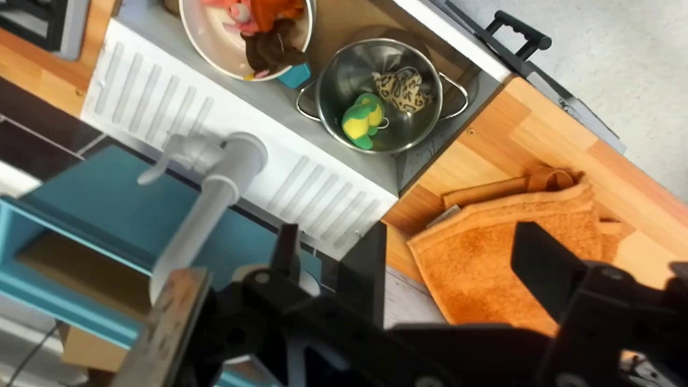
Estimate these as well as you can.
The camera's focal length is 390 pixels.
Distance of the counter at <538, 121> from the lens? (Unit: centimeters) It's roughly 36.8cm from the lens.
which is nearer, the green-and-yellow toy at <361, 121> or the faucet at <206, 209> Closer: the faucet
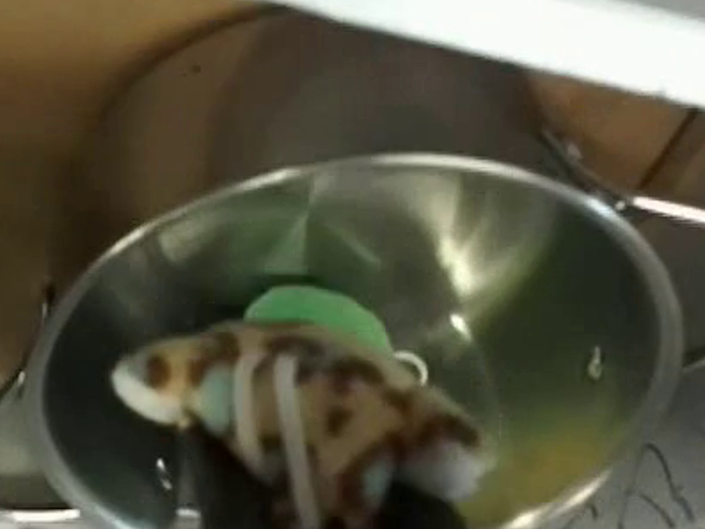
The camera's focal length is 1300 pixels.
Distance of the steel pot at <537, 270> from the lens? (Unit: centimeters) It's roughly 27.0cm from the lens.
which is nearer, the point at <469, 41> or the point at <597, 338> Closer: the point at <469, 41>
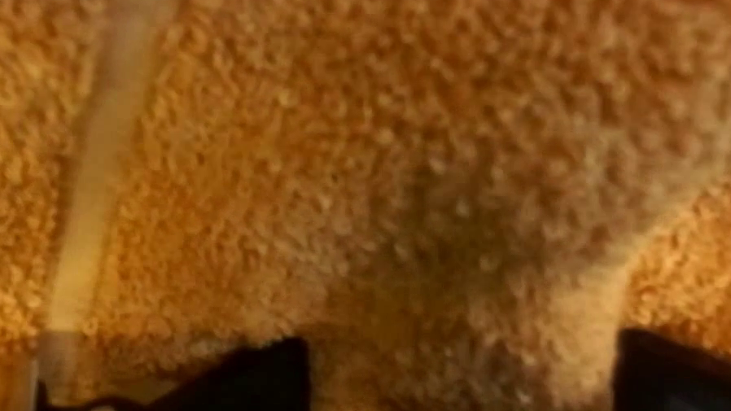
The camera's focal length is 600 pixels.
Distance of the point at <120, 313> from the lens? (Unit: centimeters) It's roughly 12.6cm from the lens.
